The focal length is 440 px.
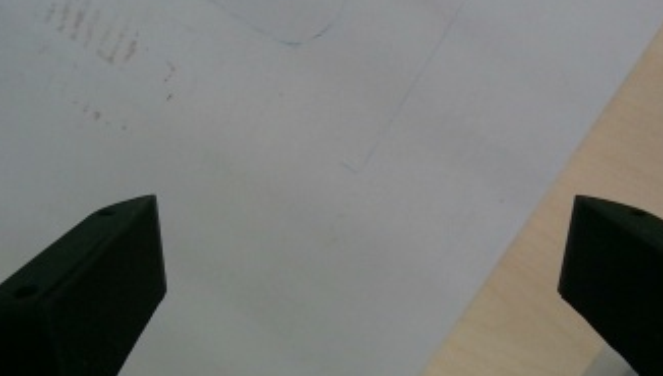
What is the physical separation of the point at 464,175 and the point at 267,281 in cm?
17.6

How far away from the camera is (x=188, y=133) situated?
0.345 m

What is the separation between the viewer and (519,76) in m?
0.339

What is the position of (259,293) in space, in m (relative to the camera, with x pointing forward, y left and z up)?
(0.355, 0.058, -0.085)

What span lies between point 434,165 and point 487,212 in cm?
5.5

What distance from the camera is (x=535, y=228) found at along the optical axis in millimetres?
351

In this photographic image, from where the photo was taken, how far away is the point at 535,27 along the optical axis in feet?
1.102

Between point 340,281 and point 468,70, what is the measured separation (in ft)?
0.628

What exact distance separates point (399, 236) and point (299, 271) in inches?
3.29

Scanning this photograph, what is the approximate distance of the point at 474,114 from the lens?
1.120 ft

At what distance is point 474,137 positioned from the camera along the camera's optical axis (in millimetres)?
343

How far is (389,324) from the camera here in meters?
0.356

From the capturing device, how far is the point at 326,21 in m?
0.335

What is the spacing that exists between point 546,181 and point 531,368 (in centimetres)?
15.2

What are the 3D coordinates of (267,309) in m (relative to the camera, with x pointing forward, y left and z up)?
(0.356, 0.052, -0.099)

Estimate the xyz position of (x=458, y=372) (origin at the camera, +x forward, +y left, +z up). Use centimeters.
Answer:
(36.2, -10.3, -15.1)

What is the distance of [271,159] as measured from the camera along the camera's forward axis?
1.134 ft

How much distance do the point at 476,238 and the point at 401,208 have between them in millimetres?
64
